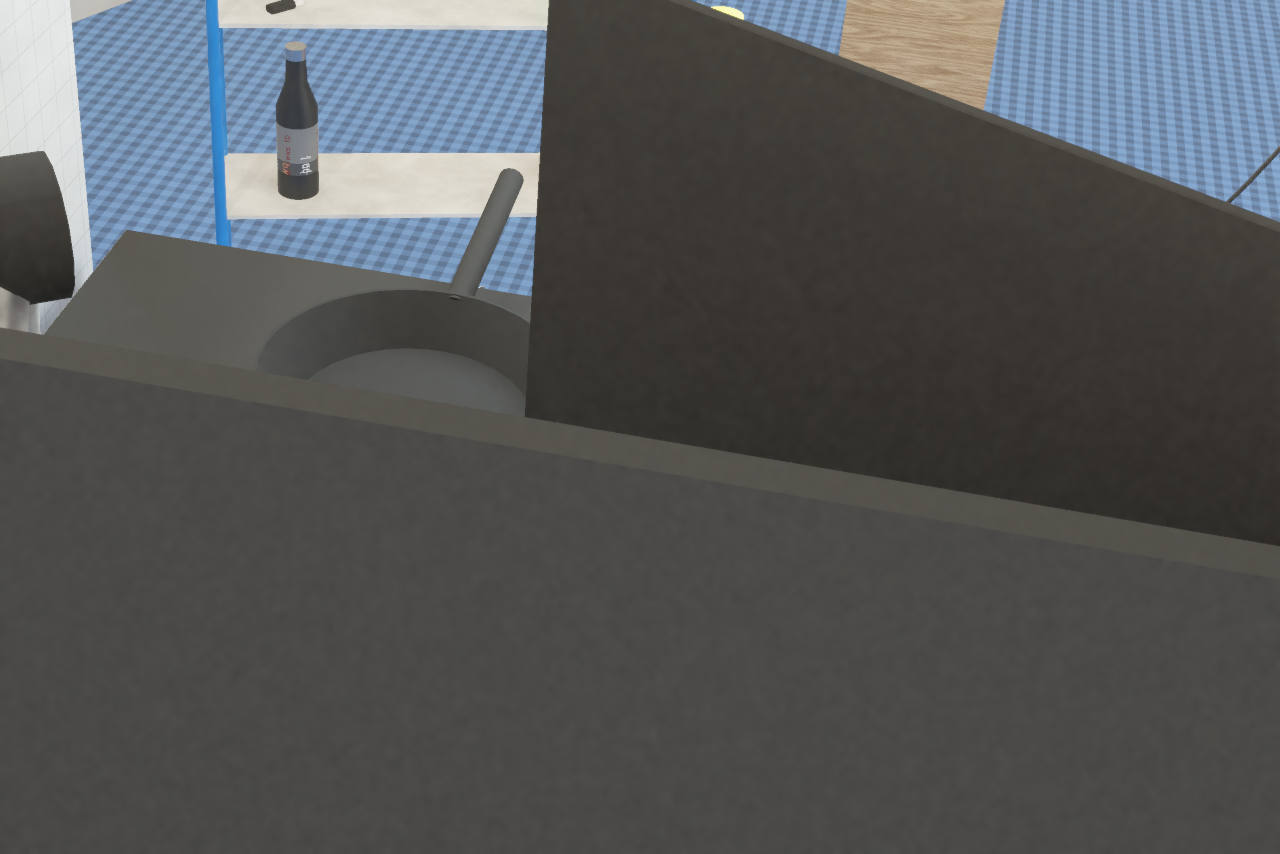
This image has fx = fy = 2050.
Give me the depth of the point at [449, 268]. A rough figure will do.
346 centimetres.
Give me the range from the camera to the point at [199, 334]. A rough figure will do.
166 centimetres.
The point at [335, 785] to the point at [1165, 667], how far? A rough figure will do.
35 centimetres.
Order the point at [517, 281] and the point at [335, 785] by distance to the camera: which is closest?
The point at [335, 785].
